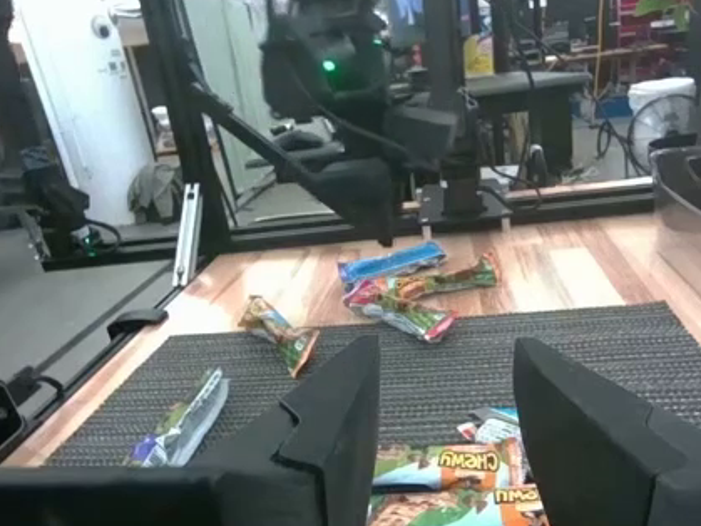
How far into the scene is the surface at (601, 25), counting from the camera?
Roughly 3.981 m.
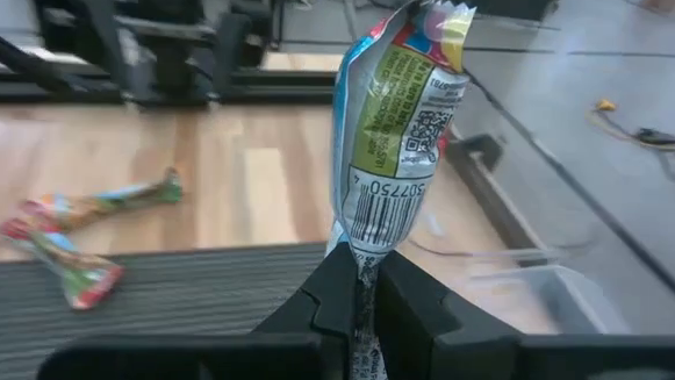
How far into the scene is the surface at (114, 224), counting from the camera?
Roughly 0.366 m.
